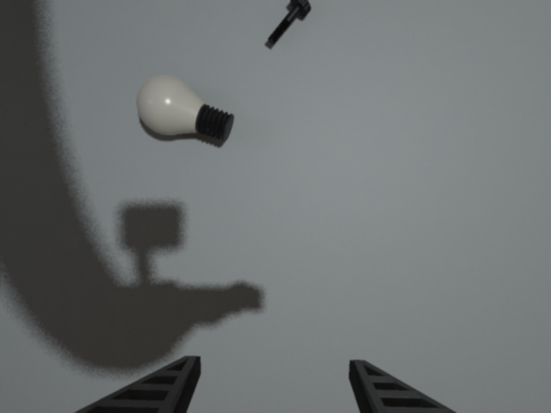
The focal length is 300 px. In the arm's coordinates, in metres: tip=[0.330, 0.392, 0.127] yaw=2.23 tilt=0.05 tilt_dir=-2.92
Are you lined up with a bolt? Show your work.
Bolt: at (289, 18)
Going straight down, the gripper lands at: (273, 247)
Error right in the picture ≈ 0.009 m
Error up in the picture ≈ 0.208 m
Picture right, in the arm's axes = (cos(yaw), sin(yaw)) = (cos(2.23), sin(2.23)) = (-0.612, 0.790)
Picture up, in the arm's axes = (-sin(yaw), cos(yaw)) = (-0.790, -0.612)
Move = error right × picture right + error up × picture up = 0.009 × (-0.612, 0.790) + 0.208 × (-0.790, -0.612) = (-0.170, -0.120) m
New position = tip + move = (0.330, 0.392) + (-0.170, -0.120) = (0.160, 0.272) m
Length of the move = √((-0.170)² + (-0.120)²) = 0.208 m
Lined up (within 0.02 m)? 0.208 ≥ 0.02, so no
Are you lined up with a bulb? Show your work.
Bulb: at (179, 109)
Going straight down, the gripper lands at: (273, 247)
Error right in the picture ≈ -0.079 m
Error up in the picture ≈ 0.120 m
Picture right, in the arm's axes = (cos(yaw), sin(yaw)) = (cos(2.23), sin(2.23)) = (-0.612, 0.790)
Picture up, in the arm's axes = (-sin(yaw), cos(yaw)) = (-0.790, -0.612)
Move = error right × picture right + error up × picture up = -0.079 × (-0.612, 0.790) + 0.120 × (-0.790, -0.612) = (-0.046, -0.136) m
New position = tip + move = (0.330, 0.392) + (-0.046, -0.136) = (0.284, 0.256) m
Length of the move = √((-0.046)² + (-0.136)²) = 0.144 m
Lined up (within 0.02 m)? 0.144 ≥ 0.02, so no
